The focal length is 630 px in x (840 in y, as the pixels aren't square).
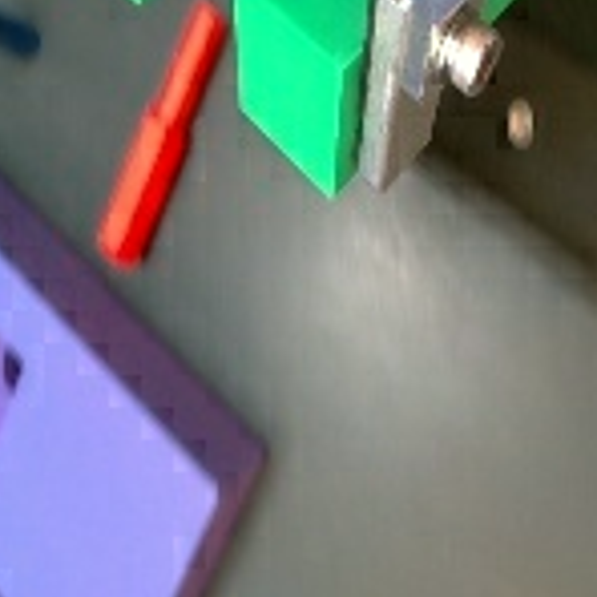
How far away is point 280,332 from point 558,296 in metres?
0.12

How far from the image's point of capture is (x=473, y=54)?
107 mm

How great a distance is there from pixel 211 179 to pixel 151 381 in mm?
78

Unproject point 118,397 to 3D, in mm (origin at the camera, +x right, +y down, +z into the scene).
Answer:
(-74, 30, 263)

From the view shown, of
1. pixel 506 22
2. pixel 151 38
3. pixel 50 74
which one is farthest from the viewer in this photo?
pixel 50 74

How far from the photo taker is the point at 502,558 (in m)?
0.27

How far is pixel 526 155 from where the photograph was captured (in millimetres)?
252

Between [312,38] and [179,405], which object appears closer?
[312,38]

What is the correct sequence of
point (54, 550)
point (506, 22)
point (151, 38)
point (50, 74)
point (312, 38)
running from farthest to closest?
point (50, 74) > point (151, 38) > point (54, 550) > point (506, 22) > point (312, 38)

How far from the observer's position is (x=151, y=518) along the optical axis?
0.857 feet

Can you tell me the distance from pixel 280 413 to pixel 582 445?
0.13 m

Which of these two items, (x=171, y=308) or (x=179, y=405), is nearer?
(x=179, y=405)

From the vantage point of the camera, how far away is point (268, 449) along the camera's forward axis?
0.30 meters

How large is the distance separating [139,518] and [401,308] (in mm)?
128

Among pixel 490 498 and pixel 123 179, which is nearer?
pixel 490 498

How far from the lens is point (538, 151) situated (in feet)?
0.82

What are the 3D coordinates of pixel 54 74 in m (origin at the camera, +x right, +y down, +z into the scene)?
(-0.132, -0.090, 0.331)

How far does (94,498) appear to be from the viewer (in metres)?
0.27

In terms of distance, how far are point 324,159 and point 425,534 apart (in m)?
0.18

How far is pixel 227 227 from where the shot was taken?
0.992ft

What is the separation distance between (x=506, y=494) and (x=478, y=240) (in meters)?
0.08

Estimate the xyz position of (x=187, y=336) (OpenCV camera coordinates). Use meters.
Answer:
(-0.054, 0.014, 0.313)

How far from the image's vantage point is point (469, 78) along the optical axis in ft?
0.36
